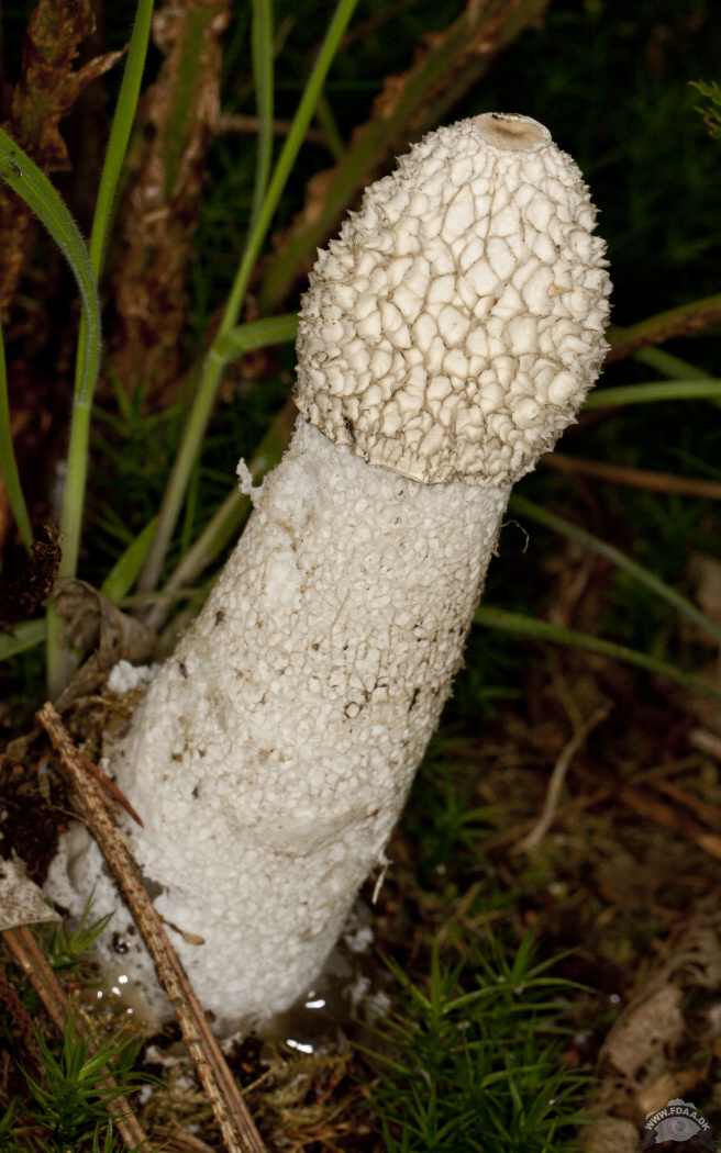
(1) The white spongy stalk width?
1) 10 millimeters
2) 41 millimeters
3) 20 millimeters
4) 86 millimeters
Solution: 2) 41 millimeters
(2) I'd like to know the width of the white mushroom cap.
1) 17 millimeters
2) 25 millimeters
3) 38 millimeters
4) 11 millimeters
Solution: 3) 38 millimeters
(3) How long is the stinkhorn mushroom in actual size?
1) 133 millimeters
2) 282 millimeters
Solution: 1) 133 millimeters
